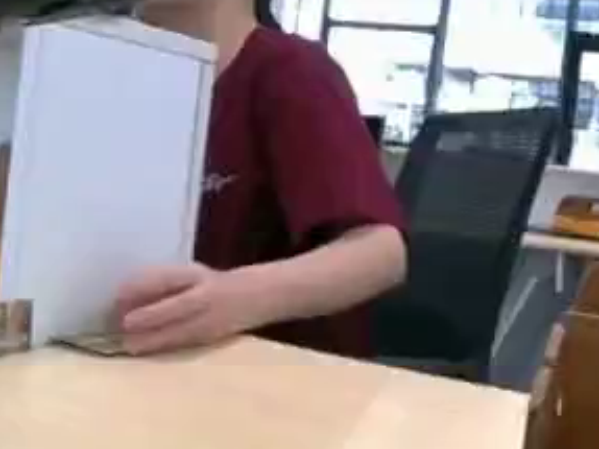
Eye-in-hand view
Of the surface at column 230, row 174 and the surface at column 186, row 289, the more distant from the viewpoint is the surface at column 230, row 174.
From the viewpoint of this photo, the surface at column 142, row 255 is 738 mm away.
The depth at the surface at column 318, row 186 is 833 mm.
The z-distance from the camera to the surface at column 243, row 92 is 890 mm.
